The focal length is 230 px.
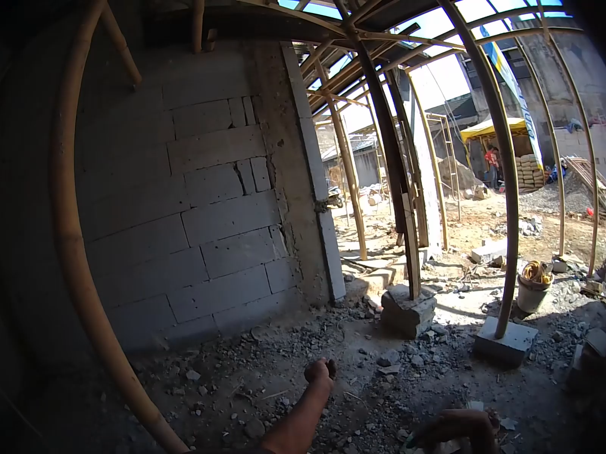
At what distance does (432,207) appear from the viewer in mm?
1992

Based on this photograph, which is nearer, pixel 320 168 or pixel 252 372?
pixel 252 372

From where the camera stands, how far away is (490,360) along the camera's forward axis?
2.317 ft

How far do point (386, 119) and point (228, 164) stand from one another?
2.863 feet

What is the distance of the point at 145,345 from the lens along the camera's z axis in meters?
1.01

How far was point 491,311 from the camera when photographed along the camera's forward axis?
1.05 m

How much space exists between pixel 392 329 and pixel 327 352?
39.1 cm

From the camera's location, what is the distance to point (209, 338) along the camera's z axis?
1191 mm

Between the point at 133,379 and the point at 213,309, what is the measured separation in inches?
35.24

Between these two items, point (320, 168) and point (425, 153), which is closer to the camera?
point (320, 168)

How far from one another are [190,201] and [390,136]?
1092 mm

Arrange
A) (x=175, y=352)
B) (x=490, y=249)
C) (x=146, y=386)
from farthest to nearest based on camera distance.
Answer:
(x=490, y=249)
(x=175, y=352)
(x=146, y=386)

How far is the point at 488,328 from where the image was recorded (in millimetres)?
813

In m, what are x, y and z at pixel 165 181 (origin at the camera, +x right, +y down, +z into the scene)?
(-0.724, -0.248, 1.062)

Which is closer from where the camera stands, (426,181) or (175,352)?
(175,352)

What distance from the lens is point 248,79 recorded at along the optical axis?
1.19 meters

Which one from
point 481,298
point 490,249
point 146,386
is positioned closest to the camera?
point 146,386

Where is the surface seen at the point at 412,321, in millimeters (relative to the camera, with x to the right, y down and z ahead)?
(602, 508, 1094)

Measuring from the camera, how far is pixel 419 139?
1.95m

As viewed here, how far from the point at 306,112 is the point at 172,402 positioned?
1.82m

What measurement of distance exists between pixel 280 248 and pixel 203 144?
74.9 cm

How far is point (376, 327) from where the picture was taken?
129.4 cm

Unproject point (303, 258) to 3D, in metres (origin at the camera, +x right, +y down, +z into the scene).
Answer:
(0.002, 0.191, 1.413)
